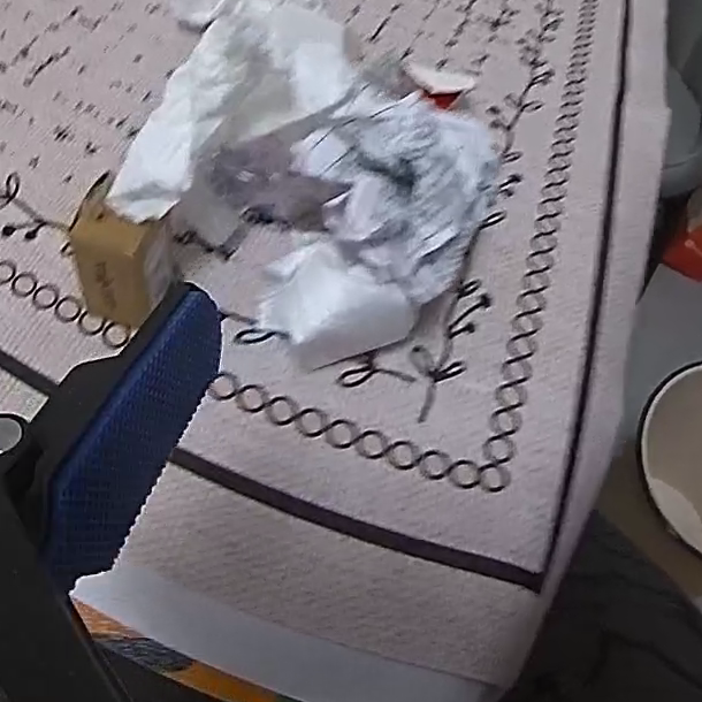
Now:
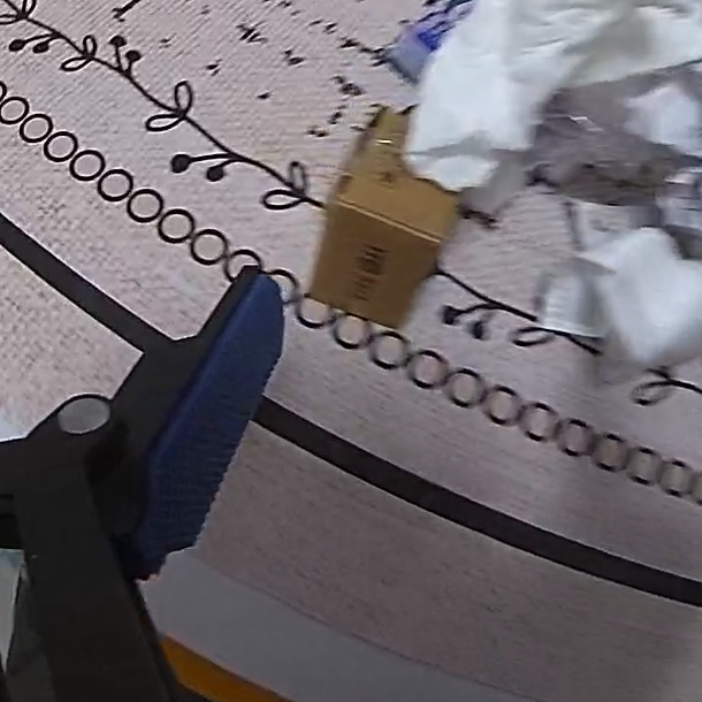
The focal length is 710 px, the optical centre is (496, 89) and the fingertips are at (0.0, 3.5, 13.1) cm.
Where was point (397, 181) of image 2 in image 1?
[105, 220]
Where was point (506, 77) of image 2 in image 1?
[178, 140]
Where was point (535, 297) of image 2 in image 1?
[255, 306]
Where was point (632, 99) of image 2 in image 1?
[295, 145]
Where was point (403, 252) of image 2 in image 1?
[114, 265]
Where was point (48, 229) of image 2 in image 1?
out of view
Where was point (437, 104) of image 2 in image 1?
[134, 164]
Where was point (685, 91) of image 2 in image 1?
[333, 133]
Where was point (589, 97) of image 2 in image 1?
[262, 148]
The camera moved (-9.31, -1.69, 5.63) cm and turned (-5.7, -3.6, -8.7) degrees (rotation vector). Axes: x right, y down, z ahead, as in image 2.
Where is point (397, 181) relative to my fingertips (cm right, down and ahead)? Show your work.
Same point in image 1: (105, 220)
Lens distortion: too large to triangulate
Estimated depth ≈ 15.2 cm
Right of the camera = (x - centre x) · depth / focal length = (397 - 496) · 15.2 / 710 = -2.1 cm
Down from the camera = (y - centre y) · depth / focal length = (181 - 89) · 15.2 / 710 = 2.0 cm
From the fingertips = (right, down, depth) - fingertips = (-2.1, 2.0, 15.2) - (0.0, 3.5, 13.1) = (-2.1, -1.5, 2.1) cm
Between the fingers? no
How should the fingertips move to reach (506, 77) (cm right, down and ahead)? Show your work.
Same point in image 1: (178, 140)
Lens distortion: too large to triangulate
Estimated depth ≈ 16.6 cm
Right of the camera = (x - centre x) · depth / focal length = (506 - 496) · 16.6 / 710 = 0.2 cm
Down from the camera = (y - centre y) · depth / focal length = (77 - 89) · 16.6 / 710 = -0.3 cm
From the fingertips = (right, down, depth) - fingertips = (0.2, -0.3, 16.6) - (0.0, 3.5, 13.1) = (0.2, -3.8, 3.5) cm
Between the fingers? no
